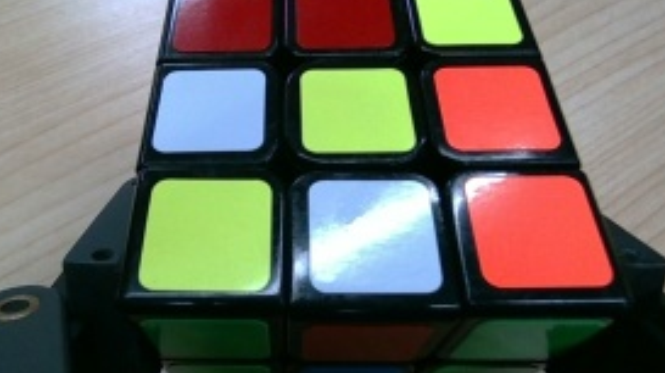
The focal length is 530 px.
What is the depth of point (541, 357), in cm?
6.7
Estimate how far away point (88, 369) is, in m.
0.071
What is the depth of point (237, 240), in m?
0.061
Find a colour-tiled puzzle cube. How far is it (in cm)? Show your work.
Pixel: (371, 269)
Edges: (137, 196), (590, 196)
Size in the image = 590 - 137 = 453 px
True size ≈ 5.4 cm
Distance from the camera = focal length × true size / size in the image = 530 × 5.4 / 453 = 6.3 cm
